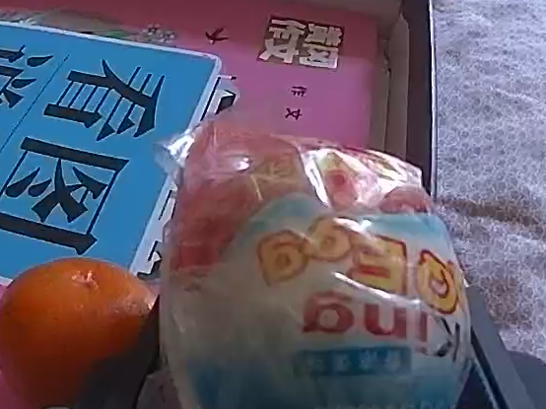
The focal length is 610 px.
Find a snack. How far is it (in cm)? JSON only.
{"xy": [313, 306], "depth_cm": 7.9}
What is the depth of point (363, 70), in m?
0.229
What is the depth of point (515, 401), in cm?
7.9
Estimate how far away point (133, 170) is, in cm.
17.9
